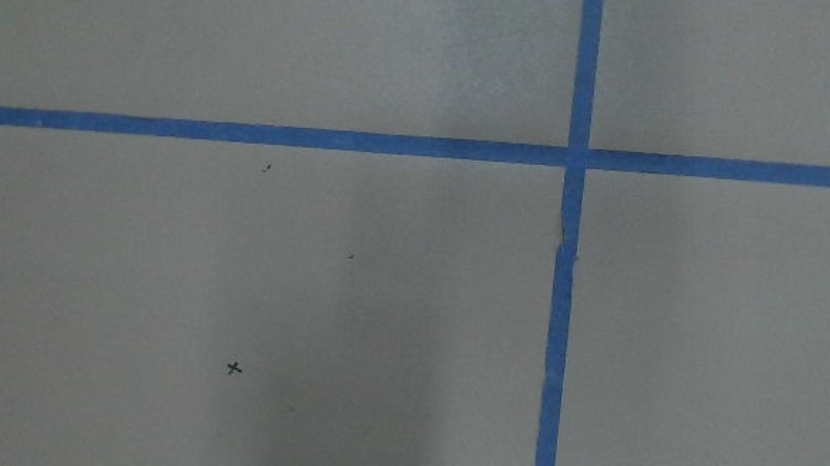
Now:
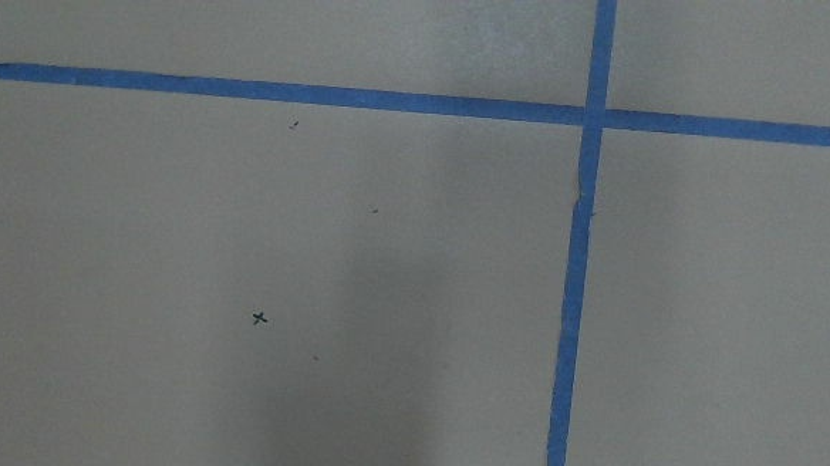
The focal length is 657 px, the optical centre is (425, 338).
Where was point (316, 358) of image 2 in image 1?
[293, 409]
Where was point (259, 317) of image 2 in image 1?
[234, 367]
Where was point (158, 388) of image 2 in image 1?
[132, 441]
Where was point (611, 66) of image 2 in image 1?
[595, 104]
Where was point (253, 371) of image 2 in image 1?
[229, 423]
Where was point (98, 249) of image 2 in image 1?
[68, 298]
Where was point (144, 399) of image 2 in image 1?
[117, 452]
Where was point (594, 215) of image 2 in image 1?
[578, 259]
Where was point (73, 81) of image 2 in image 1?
[38, 124]
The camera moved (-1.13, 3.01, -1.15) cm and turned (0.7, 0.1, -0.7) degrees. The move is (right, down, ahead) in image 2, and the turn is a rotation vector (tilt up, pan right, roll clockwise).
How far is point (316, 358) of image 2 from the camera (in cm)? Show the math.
Match in image 1: (293, 409)
Lens distortion: small
With the camera's turn undone = (293, 409) rotated by (-0.7, -0.1, 0.7) degrees = (291, 416)
Disparity in y = 416 - 358 = 58 px
Pixels from centre = 416 - 338 = 78 px
Depth = (focal length * move down - pixels from centre * move ahead) / disparity = (657 * 3.01 - 78 * (-1.15)) / 58 = (1977.57 - (-89.7)) / 58 = 2067.27 / 58 = 35.6 cm
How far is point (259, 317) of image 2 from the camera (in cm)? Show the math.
Match in image 1: (234, 367)
Lens distortion: small
With the camera's turn undone = (234, 367) rotated by (-0.7, -0.1, 0.7) degrees = (232, 373)
Disparity in y = 373 - 317 = 56 px
Pixels from centre = 373 - 338 = 35 px
Depth = (focal length * move down - pixels from centre * move ahead) / disparity = (657 * 3.01 - 35 * (-1.15)) / 56 = (1977.57 - (-40.25)) / 56 = 2017.82 / 56 = 36.0 cm
